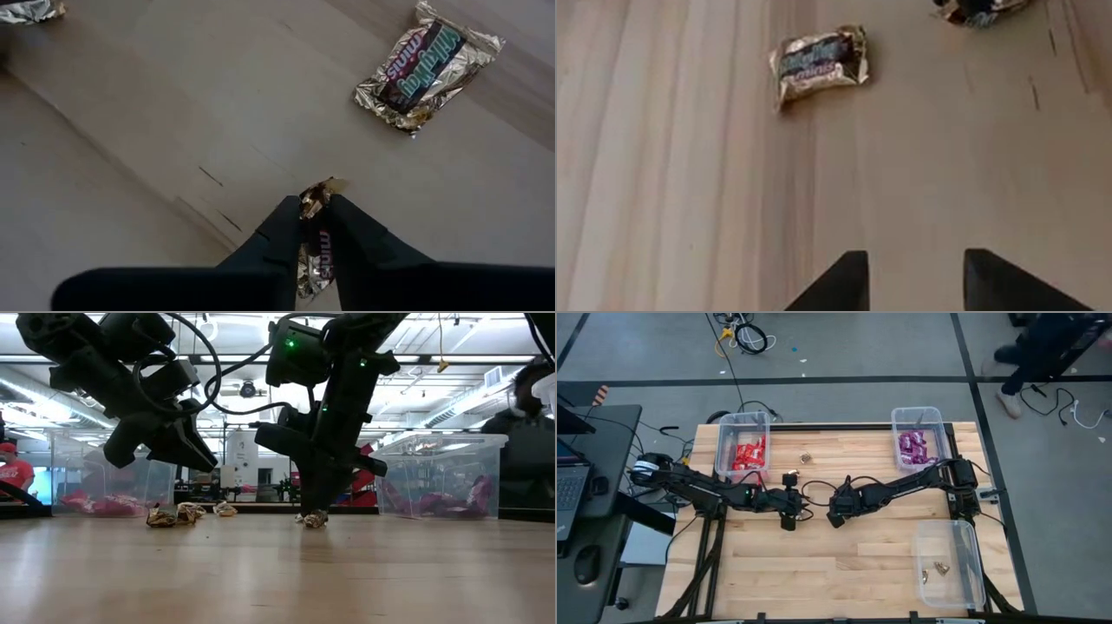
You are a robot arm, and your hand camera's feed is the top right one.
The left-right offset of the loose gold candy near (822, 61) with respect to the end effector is 0.026 m to the left.
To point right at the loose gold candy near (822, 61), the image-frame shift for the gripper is up.
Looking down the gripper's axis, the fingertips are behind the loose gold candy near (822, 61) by 0.150 m.
